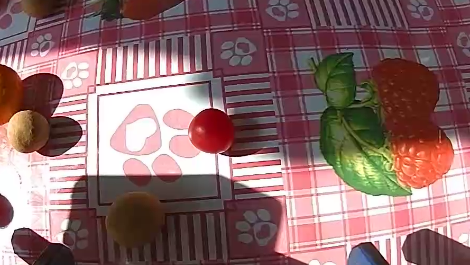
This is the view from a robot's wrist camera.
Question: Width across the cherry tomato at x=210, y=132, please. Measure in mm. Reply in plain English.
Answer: I'd put it at 21 mm.

